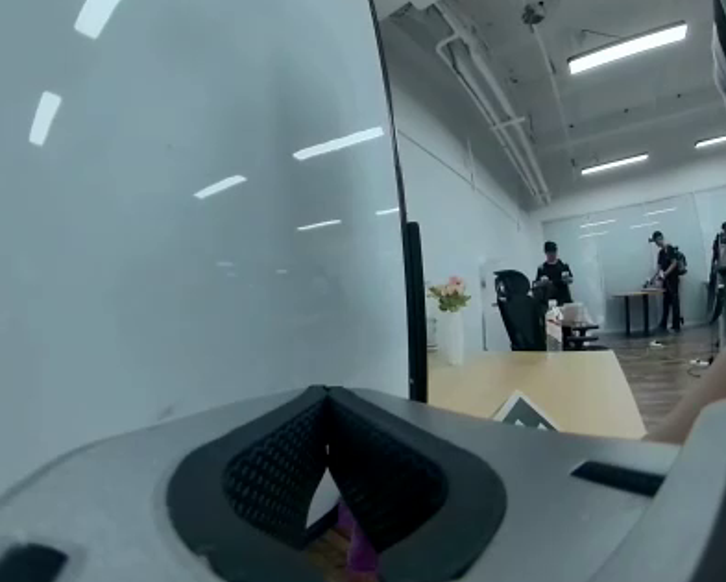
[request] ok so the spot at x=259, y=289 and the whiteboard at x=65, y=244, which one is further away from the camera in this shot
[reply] The spot at x=259, y=289 is the farther one.
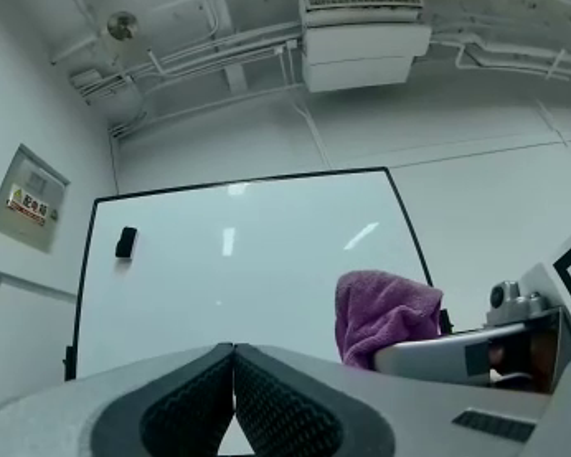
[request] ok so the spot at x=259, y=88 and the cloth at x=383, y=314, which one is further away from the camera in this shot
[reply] The spot at x=259, y=88 is the farther one.
